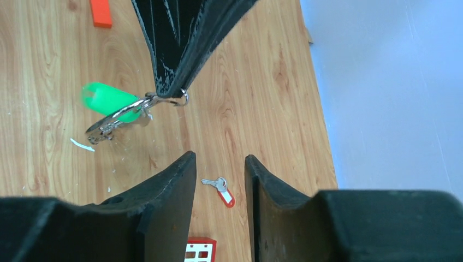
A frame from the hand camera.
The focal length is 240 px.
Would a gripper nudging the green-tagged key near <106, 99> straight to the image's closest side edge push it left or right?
Left
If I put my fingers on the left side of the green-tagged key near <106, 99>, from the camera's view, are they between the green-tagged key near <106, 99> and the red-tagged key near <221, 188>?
No
